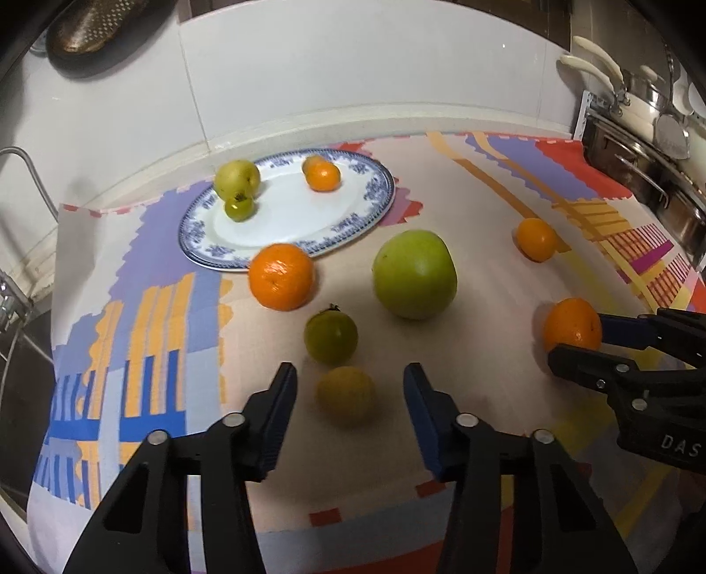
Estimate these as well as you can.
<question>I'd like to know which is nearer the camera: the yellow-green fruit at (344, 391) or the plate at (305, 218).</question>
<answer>the yellow-green fruit</answer>
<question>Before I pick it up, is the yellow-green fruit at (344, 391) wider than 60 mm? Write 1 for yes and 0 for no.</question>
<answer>0</answer>
